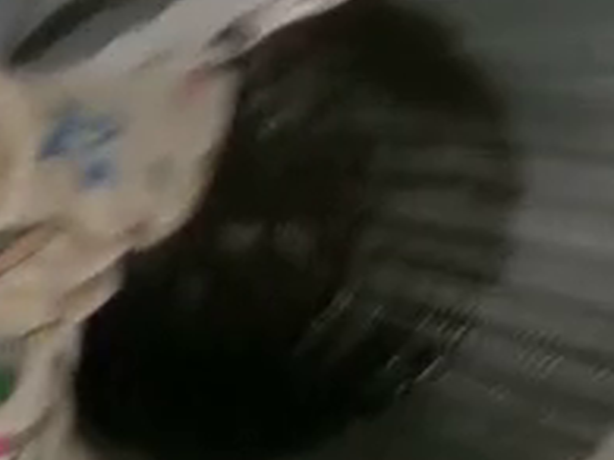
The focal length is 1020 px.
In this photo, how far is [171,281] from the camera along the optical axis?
2.448 ft

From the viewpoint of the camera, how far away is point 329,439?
0.69 m

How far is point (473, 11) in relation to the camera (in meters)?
0.63

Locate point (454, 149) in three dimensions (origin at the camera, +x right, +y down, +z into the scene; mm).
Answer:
(103, -56, 746)

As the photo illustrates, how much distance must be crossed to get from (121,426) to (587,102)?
356 mm

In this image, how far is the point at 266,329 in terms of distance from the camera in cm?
76.6

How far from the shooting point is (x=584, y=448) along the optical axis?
0.60 metres

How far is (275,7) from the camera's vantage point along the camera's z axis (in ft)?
0.95

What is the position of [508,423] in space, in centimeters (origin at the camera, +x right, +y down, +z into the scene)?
(12.4, 12.2, 64.1)

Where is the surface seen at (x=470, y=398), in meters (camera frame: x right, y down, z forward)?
(0.106, 0.112, 0.678)

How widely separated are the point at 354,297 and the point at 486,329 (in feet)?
0.34

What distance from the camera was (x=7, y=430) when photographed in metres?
0.26

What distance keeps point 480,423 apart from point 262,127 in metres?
0.27

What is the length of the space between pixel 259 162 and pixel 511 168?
7.15 inches

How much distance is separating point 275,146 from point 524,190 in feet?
0.60

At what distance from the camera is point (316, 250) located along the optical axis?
78.4 cm

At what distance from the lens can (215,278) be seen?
30.05 inches
